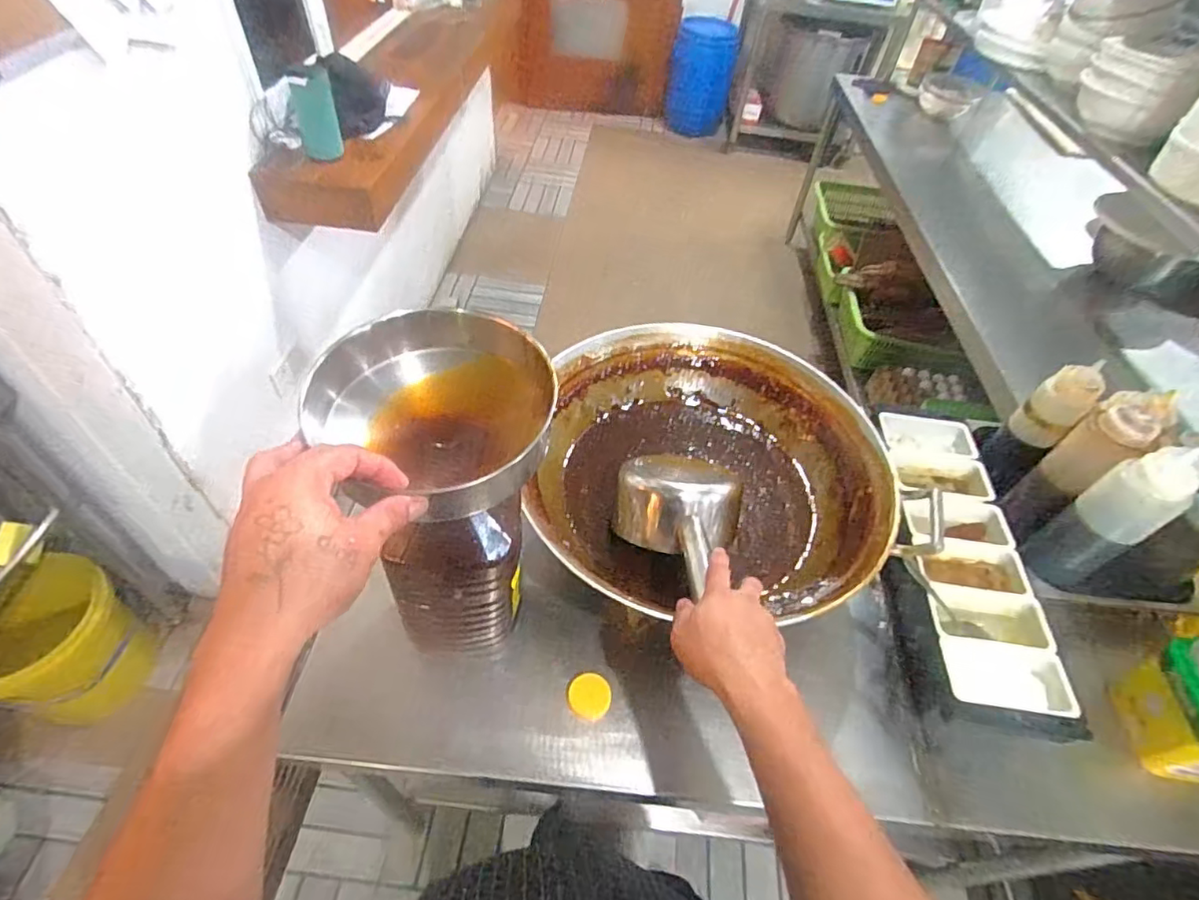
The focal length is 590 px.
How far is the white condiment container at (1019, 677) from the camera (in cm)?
69.8
